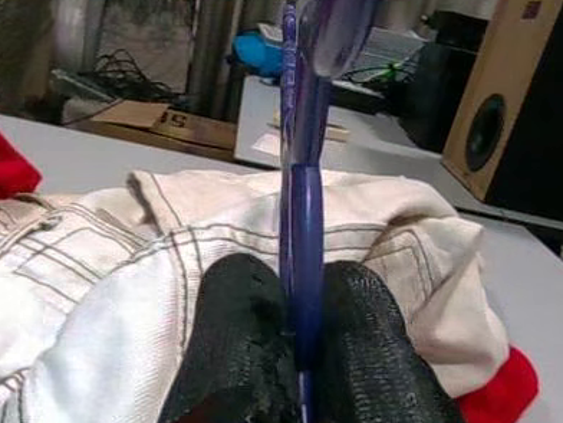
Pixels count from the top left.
the surface at 219,177 camera depth = 394 millimeters
the surface at 151,256 distance from lens = 180 millimeters
depth difference (the surface at 428,151 farther than the surface at 38,406) = 902 millimeters
closest between the surface at 196,245 and the surface at 399,350 = The surface at 399,350
range to the surface at 20,387 = 147 millimeters
